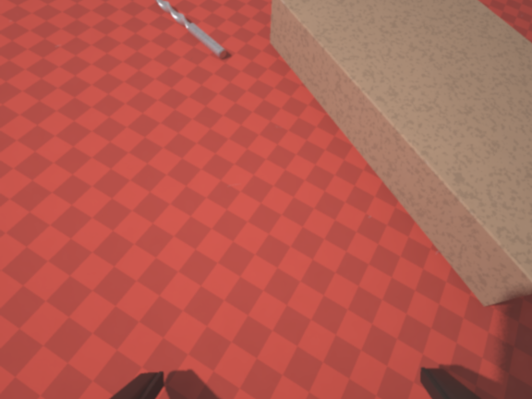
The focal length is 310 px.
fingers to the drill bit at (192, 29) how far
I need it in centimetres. 22.8
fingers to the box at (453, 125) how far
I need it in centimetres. 14.4
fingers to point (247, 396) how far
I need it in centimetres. 2.4
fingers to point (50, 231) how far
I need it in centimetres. 13.3
